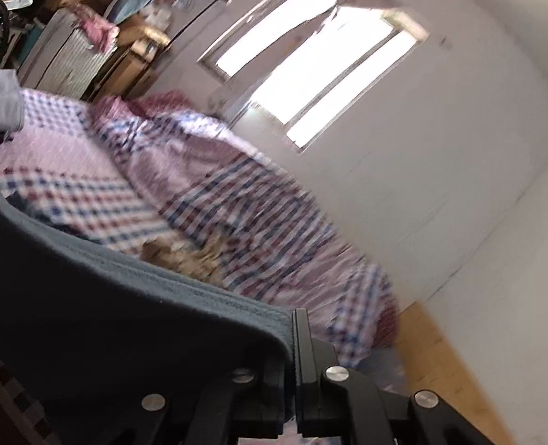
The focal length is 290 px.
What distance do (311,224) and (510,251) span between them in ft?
3.576

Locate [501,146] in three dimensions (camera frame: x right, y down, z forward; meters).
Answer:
(1.393, -0.504, 1.327)

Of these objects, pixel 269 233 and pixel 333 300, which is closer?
pixel 333 300

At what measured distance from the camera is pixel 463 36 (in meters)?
1.282

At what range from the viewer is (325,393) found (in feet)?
0.231

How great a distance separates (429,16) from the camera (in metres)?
1.315

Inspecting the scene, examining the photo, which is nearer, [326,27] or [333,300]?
[333,300]

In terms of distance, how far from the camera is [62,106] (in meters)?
0.864

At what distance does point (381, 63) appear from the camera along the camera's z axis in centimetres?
153.2

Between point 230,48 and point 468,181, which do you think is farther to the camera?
point 230,48

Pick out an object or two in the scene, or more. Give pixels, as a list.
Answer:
- blue garment (58,292)

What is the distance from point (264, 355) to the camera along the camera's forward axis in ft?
0.301

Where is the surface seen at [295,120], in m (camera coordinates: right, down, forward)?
(0.125, -0.624, 1.684)

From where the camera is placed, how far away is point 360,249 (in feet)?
5.165

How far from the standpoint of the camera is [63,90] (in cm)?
115.3

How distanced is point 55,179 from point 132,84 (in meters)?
1.247

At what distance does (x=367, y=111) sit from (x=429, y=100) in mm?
395

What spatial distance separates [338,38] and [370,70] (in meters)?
0.301
